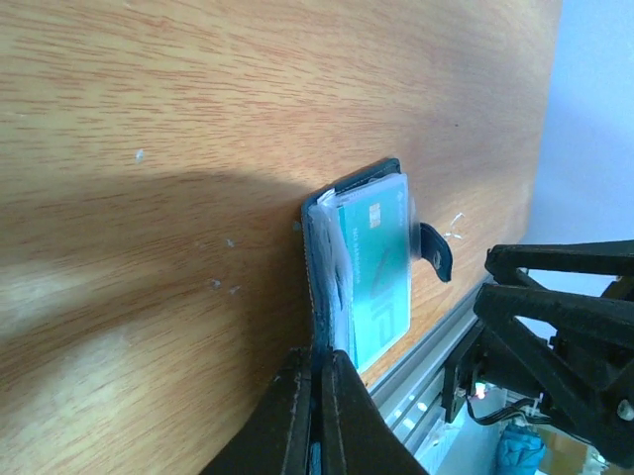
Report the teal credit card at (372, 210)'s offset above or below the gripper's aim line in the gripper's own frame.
That's 6 mm up, gripper frame.
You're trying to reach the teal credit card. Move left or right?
Right, I think.
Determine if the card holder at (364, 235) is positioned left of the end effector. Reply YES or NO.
NO
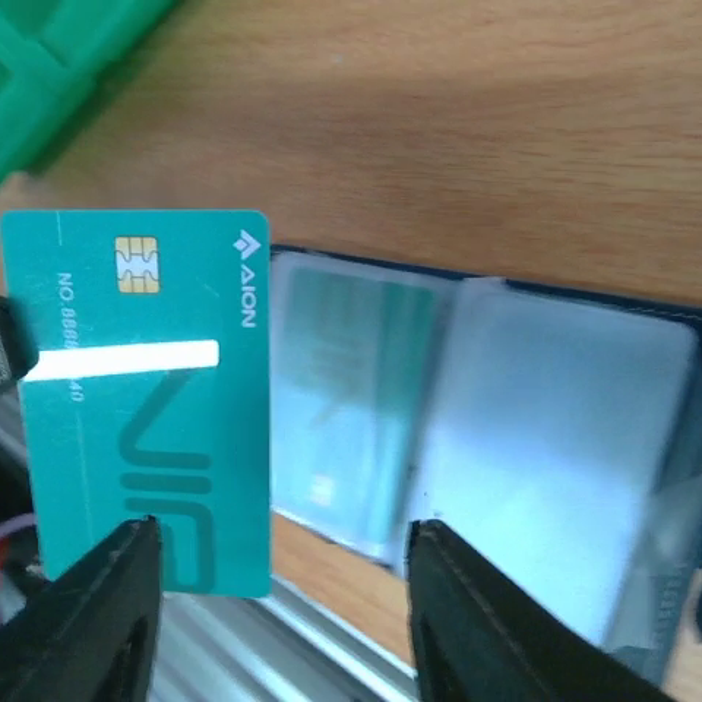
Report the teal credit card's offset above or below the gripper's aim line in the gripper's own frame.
That's 12 mm up, gripper frame.
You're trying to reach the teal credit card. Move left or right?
Left, I think.
